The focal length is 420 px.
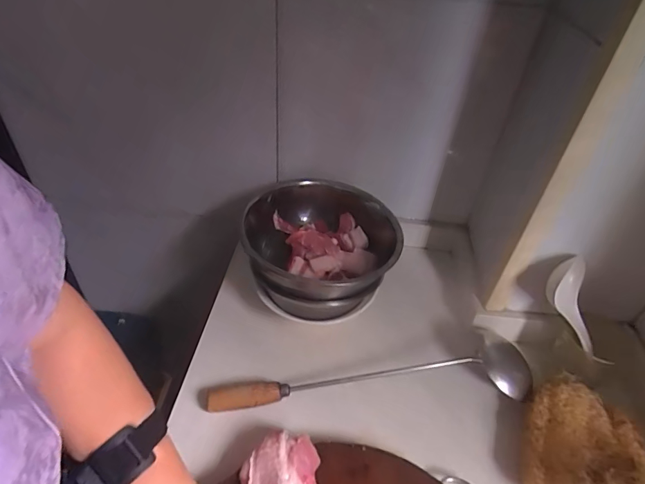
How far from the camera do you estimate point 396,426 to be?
526mm

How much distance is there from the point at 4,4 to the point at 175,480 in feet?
2.051

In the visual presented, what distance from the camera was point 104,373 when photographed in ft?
1.085

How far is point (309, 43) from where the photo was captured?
3.014ft

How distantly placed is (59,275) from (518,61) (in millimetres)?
774

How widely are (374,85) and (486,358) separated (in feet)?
1.860

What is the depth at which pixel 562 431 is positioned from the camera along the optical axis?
1.556 feet

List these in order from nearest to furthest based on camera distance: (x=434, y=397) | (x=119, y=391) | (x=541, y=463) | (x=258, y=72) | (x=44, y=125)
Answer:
(x=119, y=391), (x=541, y=463), (x=434, y=397), (x=258, y=72), (x=44, y=125)

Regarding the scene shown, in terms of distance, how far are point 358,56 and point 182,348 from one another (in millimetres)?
677

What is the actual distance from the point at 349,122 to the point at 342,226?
0.481 metres

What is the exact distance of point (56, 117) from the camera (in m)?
0.659

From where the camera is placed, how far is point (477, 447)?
0.524 m

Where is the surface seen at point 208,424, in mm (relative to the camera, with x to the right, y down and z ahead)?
(-139, 222, 506)

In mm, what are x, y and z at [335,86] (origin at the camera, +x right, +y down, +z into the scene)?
(30, -365, 972)

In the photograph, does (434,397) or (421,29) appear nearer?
(434,397)

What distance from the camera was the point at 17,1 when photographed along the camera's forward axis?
0.543 metres

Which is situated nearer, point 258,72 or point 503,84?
point 258,72

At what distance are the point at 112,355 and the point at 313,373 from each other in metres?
0.267

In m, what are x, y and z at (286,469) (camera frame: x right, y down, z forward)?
(-0.036, 0.225, 0.411)

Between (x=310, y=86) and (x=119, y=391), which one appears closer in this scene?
(x=119, y=391)

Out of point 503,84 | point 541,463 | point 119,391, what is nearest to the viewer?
point 119,391

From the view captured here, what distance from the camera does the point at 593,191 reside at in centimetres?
52.0

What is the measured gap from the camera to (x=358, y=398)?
1.727ft
